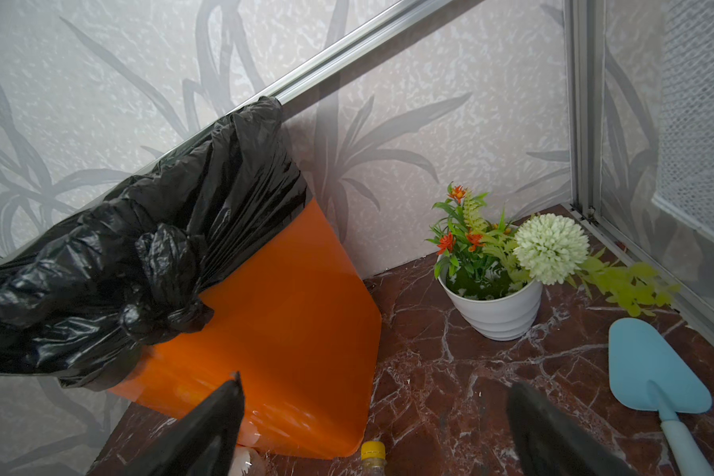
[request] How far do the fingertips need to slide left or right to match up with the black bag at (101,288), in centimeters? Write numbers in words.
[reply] Left by fifteen centimetres.
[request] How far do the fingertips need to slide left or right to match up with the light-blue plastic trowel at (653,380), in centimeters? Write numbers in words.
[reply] Right by thirty centimetres.
